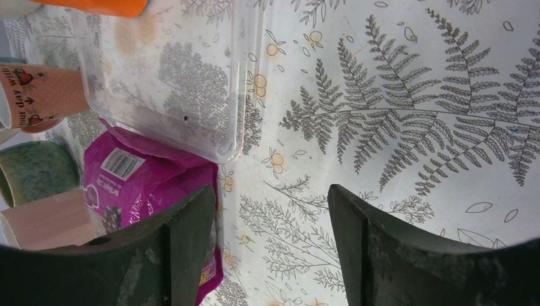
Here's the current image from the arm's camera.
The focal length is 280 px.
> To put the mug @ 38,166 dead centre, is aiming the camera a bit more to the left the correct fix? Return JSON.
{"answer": "yes"}
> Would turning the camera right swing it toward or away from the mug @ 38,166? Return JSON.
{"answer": "away from"}
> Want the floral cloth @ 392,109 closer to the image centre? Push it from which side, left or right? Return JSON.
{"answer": "right"}
